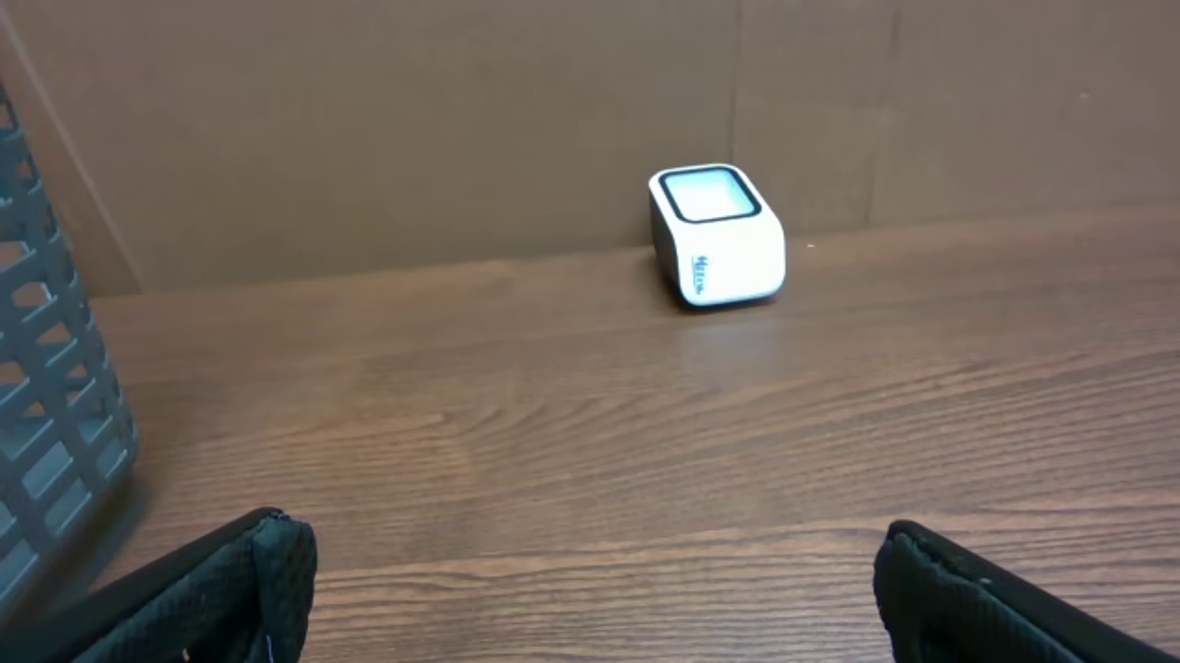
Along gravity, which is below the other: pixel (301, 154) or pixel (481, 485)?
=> pixel (481, 485)
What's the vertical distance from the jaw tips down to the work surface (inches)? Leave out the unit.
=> 6.6
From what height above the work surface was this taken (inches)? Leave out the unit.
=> 9.7
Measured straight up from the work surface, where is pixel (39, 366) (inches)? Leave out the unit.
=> 4.6
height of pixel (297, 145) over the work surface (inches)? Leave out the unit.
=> 4.9
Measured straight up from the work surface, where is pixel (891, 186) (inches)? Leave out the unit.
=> 1.5
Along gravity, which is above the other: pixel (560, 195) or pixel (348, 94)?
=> pixel (348, 94)
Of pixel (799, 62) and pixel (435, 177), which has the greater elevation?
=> pixel (799, 62)
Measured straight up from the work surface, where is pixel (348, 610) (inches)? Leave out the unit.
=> 0.0
